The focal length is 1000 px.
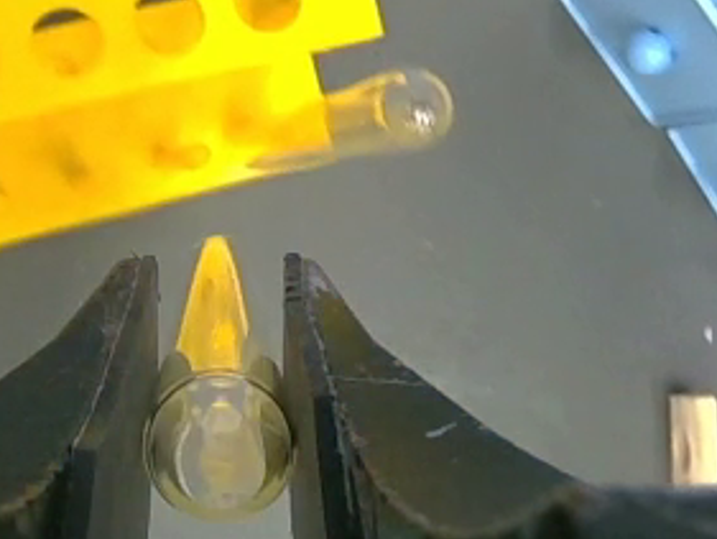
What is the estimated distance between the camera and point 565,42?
1.438 feet

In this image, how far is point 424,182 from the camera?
421 millimetres

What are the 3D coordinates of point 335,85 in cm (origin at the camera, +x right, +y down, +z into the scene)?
(-1.0, -7.6, 40.8)

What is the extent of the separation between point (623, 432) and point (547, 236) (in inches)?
3.59

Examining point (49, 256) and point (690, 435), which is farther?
point (690, 435)

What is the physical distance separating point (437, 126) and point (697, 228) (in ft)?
0.91

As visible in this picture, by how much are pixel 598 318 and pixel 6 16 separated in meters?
0.28

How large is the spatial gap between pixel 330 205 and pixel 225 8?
125 millimetres

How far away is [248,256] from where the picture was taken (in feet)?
1.31

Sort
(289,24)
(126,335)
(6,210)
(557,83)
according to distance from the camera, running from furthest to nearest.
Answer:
(557,83) > (6,210) > (289,24) > (126,335)

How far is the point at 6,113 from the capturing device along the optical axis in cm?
28.1

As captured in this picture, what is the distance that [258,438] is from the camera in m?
0.12

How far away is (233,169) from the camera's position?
1.268ft

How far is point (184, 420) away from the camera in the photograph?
0.12 meters

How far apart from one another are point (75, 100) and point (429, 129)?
122 mm

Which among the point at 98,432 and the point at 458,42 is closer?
the point at 98,432

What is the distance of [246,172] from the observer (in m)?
0.39

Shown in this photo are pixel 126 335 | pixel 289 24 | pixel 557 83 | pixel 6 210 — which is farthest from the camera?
pixel 557 83

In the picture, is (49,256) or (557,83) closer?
(49,256)

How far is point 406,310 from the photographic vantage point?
422 mm

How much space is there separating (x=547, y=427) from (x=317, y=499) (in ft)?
1.14

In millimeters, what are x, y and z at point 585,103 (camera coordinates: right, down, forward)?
(97, -73, 443)

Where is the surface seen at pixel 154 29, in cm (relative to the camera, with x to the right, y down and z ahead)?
(-6.2, -7.3, 29.4)
